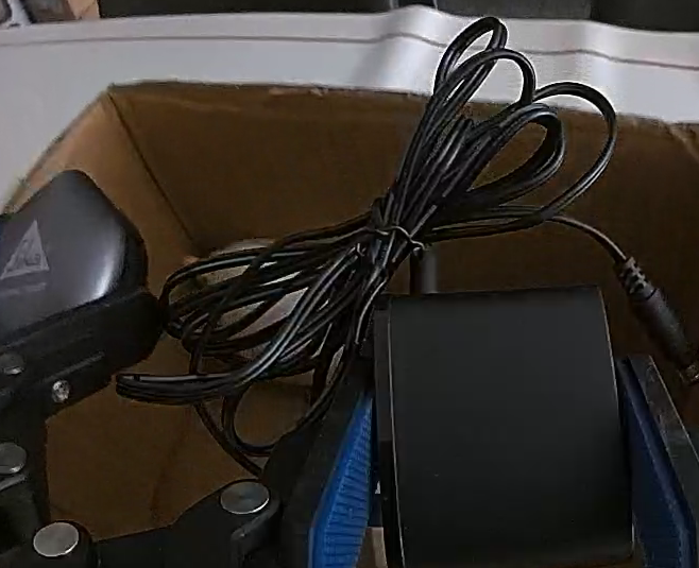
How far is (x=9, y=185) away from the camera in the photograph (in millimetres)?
484

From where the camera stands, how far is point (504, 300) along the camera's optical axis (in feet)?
0.362

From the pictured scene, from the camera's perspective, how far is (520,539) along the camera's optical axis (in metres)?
0.097

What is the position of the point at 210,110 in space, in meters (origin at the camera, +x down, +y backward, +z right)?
(-0.056, -0.211, -0.048)

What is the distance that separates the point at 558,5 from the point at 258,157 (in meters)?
1.552

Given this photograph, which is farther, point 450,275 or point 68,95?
point 68,95

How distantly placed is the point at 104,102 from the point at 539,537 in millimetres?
209

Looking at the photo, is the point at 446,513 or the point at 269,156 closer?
the point at 446,513

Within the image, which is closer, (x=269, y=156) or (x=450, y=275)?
(x=269, y=156)

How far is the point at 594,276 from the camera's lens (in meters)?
0.212

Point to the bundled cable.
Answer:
(448, 208)

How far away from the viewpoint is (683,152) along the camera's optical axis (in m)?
0.151

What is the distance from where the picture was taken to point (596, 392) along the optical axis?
0.101 meters

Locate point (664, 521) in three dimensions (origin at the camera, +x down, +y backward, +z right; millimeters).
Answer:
(33, -77, 40)

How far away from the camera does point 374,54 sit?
43.9 cm

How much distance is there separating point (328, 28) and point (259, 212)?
27.9 centimetres

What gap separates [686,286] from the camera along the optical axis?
0.616 ft

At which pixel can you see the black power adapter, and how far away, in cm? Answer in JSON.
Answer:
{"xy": [501, 431], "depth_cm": 10.2}

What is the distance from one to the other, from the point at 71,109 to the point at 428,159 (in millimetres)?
483
